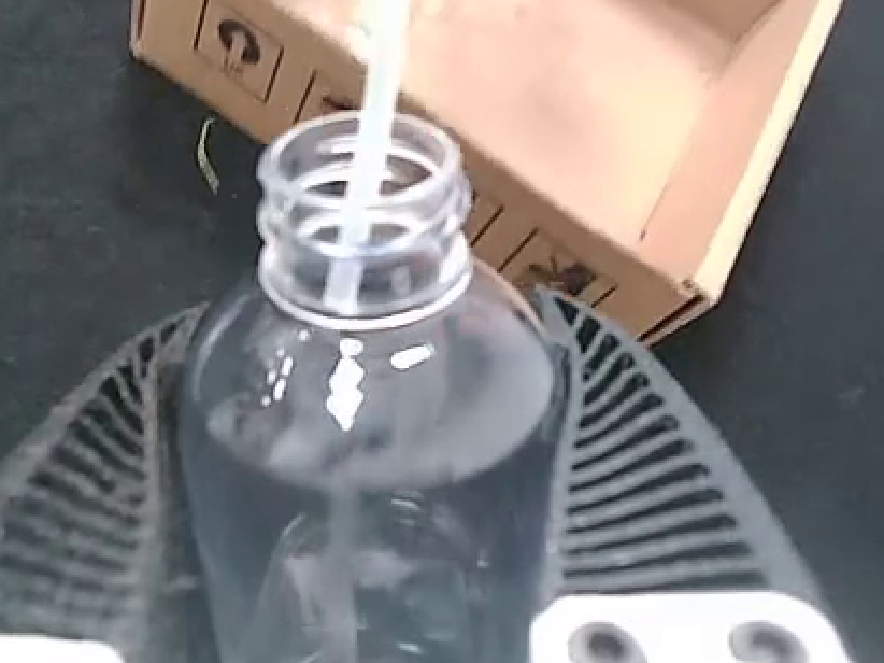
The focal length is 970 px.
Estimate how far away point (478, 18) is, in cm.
31.3
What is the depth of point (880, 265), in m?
0.31
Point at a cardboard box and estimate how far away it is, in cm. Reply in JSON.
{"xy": [618, 100], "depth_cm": 31.3}
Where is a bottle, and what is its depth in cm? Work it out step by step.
Location: (371, 455)
Endpoints: (179, 421), (560, 421)
Span in pixels = 560 - 179 = 381 px
True span: about 4.4 cm
Distance = focal length * true span / span in pixels = 970 * 4.4 / 381 = 11.2 cm
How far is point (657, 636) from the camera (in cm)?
8.1
